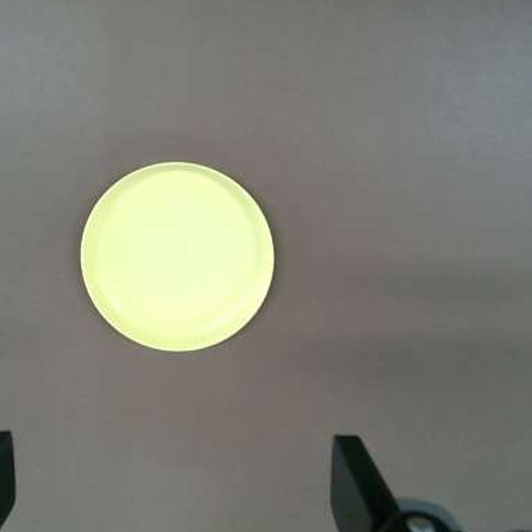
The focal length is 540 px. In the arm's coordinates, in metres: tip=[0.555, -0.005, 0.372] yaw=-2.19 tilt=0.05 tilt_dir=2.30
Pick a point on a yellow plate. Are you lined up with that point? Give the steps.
Yellow plate: pixel (178, 239)
Where the gripper would land: (203, 251)
Gap right in the picture ≈ -0.025 m
Gap up in the picture ≈ 0.011 m
Picture right, in the arm's axes = (cos(yaw), sin(yaw)) = (cos(-2.19), sin(-2.19)) = (-0.580, -0.814)
Picture up, in the arm's axes = (-sin(yaw), cos(yaw)) = (0.814, -0.580)
Move = gap right × picture right + gap up × picture up = -0.025 × (-0.580, -0.814) + 0.011 × (0.814, -0.580) = (0.023, 0.014) m
Goal = tip + move = (0.555, -0.005) + (0.023, 0.014) = (0.578, 0.009) m
Length of the move = √(0.023² + 0.014²) = 0.027 m
Lined up (within 0.02 m)? 0.027 ≥ 0.02, so no
